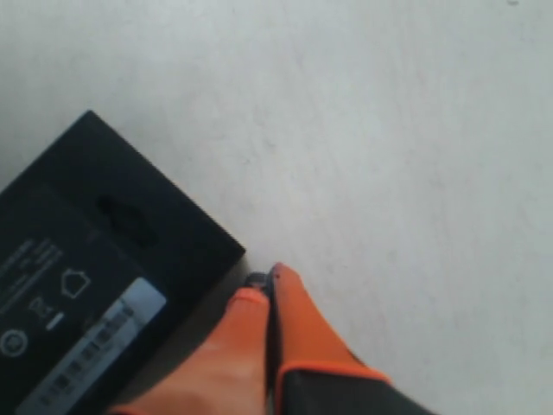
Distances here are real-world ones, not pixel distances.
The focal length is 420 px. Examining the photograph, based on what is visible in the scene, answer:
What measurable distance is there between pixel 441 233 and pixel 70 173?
0.347 feet

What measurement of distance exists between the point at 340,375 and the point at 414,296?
68 millimetres

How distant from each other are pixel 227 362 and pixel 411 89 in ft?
0.33

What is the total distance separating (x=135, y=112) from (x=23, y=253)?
0.05 meters

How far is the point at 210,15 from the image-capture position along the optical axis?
129mm

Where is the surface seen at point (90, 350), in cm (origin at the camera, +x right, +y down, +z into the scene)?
(-4.1, 3.5, 9.5)

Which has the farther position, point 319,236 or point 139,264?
point 319,236

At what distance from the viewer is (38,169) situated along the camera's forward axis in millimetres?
97

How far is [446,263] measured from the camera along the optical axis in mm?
132

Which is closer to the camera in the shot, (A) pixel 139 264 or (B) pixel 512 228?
(A) pixel 139 264

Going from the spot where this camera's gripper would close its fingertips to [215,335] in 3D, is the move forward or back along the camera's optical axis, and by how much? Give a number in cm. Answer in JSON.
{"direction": "back", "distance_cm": 3.8}

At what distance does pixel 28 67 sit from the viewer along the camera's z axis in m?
0.12

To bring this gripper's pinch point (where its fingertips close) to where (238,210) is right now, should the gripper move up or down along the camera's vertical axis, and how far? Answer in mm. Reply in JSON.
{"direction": "up", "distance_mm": 26}

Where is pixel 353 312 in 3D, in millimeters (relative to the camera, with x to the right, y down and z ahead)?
(23, 36, 127)

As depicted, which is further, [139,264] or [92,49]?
[92,49]

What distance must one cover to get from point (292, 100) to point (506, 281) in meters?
0.09

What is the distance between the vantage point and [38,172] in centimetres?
9.7

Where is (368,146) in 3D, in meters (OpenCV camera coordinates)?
(0.029, -0.014, 0.132)

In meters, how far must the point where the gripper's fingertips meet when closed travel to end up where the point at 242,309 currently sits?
0.03

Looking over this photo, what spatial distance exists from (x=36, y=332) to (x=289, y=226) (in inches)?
2.68

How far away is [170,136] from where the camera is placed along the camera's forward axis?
0.12m

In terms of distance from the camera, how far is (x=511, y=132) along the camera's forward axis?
0.14 m

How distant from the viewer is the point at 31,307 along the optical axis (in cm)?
9.4

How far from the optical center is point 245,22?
0.428ft

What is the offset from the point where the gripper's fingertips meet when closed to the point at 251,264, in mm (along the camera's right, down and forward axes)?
(-7, -10, 4)
